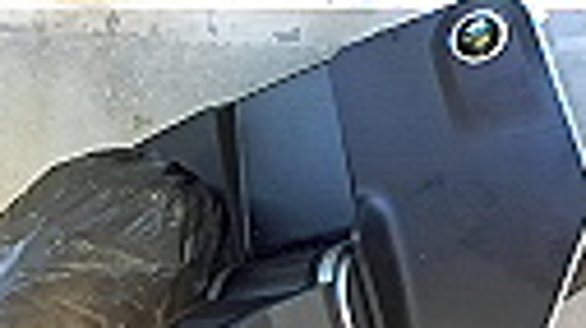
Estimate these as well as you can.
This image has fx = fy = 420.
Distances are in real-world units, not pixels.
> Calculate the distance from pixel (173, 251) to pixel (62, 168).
15.7 cm
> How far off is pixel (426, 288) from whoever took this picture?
The depth is 45.3 cm.
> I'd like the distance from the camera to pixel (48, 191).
45.8 cm, roughly.
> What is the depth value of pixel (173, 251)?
I'd say 48.0 cm.
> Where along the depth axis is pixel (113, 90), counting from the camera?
Close to 114.9 cm.
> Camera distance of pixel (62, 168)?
Approximately 47.7 cm.
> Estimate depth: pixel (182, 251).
About 48.7 cm.
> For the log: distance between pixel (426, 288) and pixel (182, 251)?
It comes to 28.1 cm.
